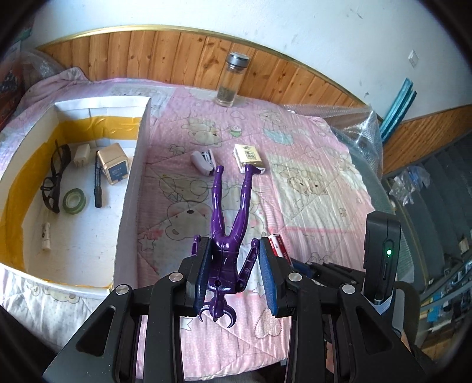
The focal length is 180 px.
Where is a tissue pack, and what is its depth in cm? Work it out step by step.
Pixel: (249, 158)
Endpoints: (235, 158), (261, 158)
Span in the image = 261 - 235 = 26 px
Physical span ≈ 5.8 cm
Depth = focal length * physical span / span in the image = 180 * 5.8 / 26 = 40.2 cm
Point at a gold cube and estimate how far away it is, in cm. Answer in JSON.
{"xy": [114, 168], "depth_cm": 25.3}
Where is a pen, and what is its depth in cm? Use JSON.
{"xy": [98, 184], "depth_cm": 25.2}
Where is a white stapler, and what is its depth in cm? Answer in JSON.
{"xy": [203, 162], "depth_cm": 34.8}
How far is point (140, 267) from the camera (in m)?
0.219
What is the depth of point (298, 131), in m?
0.618
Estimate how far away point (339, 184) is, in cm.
50.4
